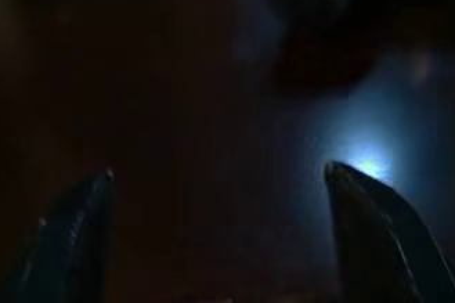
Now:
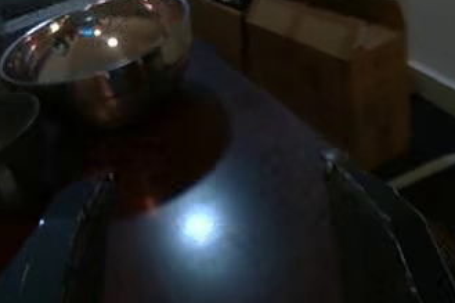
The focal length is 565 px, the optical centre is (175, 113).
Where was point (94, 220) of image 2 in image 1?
on the gripper
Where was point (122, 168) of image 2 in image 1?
[430, 19]
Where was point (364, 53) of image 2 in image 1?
out of view
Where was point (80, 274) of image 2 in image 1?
on the gripper
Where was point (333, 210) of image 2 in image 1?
on the gripper
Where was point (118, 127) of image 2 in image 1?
out of view
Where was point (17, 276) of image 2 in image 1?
on the gripper
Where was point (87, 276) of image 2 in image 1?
on the gripper
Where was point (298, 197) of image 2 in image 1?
out of view
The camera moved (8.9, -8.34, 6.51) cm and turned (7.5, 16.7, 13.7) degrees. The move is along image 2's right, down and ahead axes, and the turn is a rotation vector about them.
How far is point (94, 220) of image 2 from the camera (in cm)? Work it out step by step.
In image 1: it moves with the camera, so can't triangulate
Estimated depth ≈ 9.3 cm
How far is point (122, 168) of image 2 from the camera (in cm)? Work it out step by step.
In image 1: (430, 19)
Lens distortion: small
With the camera's turn undone = (430, 19) rotated by (-7.5, -16.7, -13.7) degrees = (231, 64)
Parallax in x = 231 - 122 = 109 px
Pixels from centre = 231 - 175 = 56 px
Depth = (focal length × move right - pixels from centre × move ahead) / parallax = (565 × 8.9 - 56 × 6.51) / 109 = (5028.5 - 364.56) / 109 = 4663.94 / 109 = 42.8 cm
